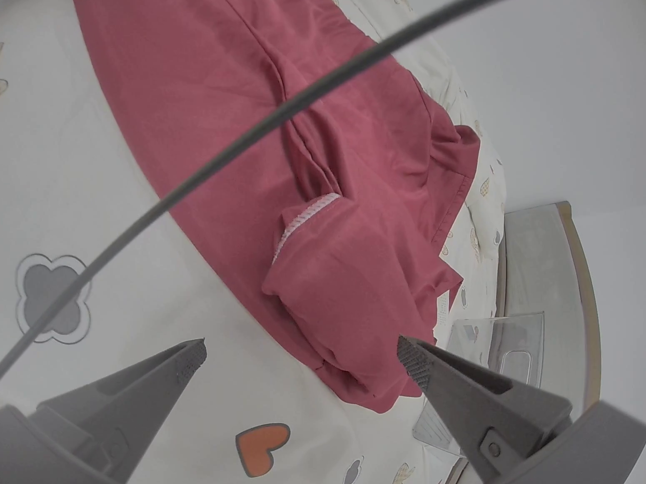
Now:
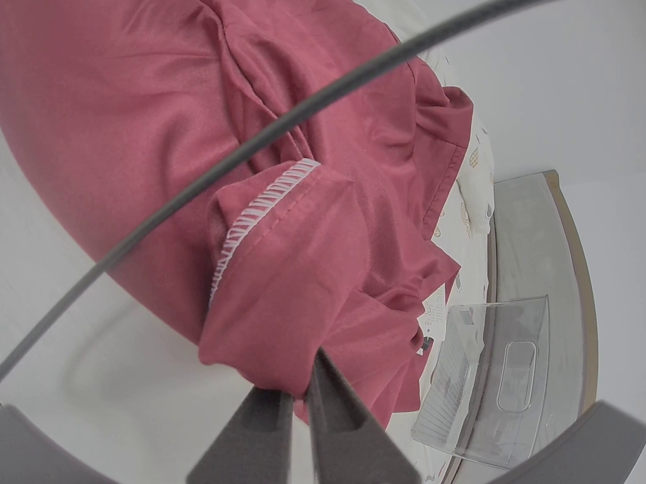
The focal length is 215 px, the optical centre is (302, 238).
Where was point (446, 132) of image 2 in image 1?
[456, 165]
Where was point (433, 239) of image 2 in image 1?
[441, 256]
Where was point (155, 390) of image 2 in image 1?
[230, 329]
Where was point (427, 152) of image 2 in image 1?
[439, 180]
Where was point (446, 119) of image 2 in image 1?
[456, 153]
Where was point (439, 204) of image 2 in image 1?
[447, 226]
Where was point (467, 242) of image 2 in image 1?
[476, 265]
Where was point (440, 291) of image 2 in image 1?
[444, 296]
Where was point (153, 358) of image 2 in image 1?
[235, 303]
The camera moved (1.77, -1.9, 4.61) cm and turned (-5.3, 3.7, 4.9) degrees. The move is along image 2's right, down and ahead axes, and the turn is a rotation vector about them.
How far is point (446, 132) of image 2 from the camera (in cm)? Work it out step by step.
Match in image 1: (456, 165)
Lens distortion: too large to triangulate
Estimated depth ≈ 21.7 cm
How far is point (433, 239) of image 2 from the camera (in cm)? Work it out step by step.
Match in image 1: (441, 256)
Lens distortion: too large to triangulate
Estimated depth ≈ 26.8 cm
